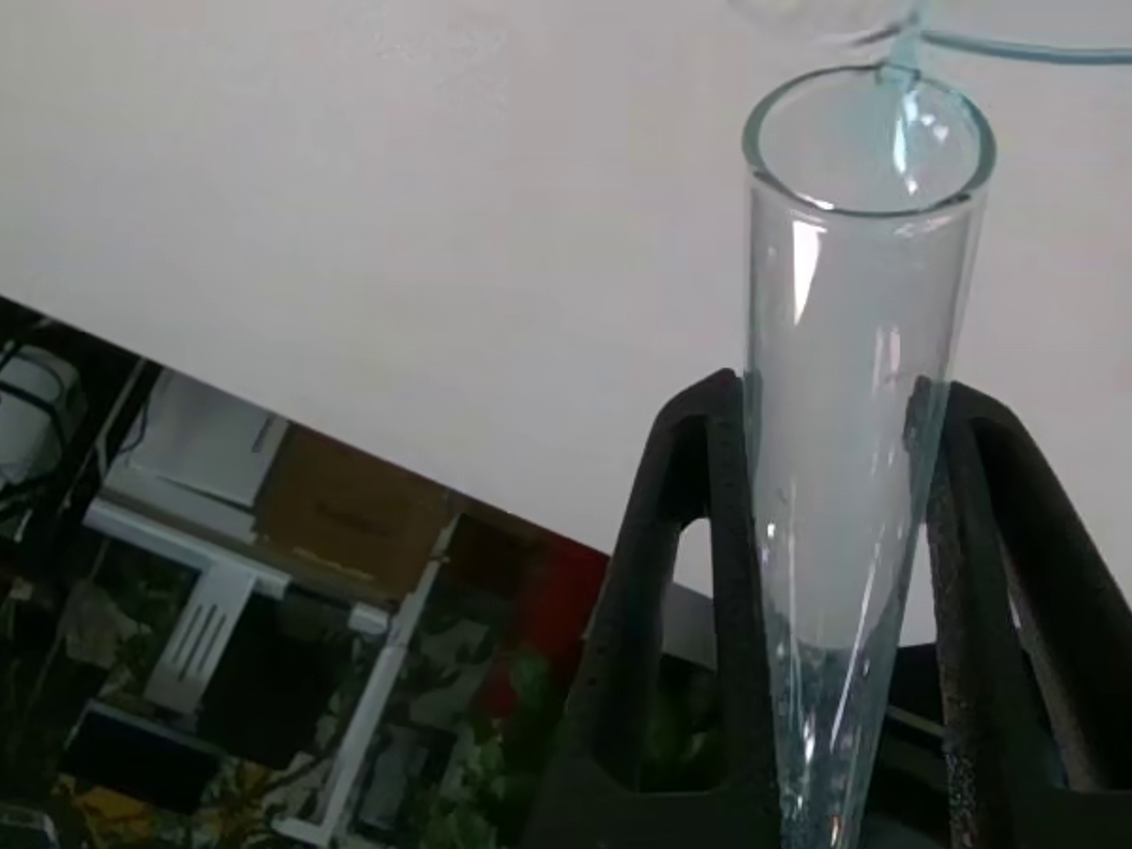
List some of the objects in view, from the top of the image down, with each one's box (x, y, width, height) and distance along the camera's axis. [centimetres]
- brown cardboard box: [255, 426, 202, 172]; 240.6 cm
- brown cardboard box: [443, 496, 112, 106]; 315.8 cm

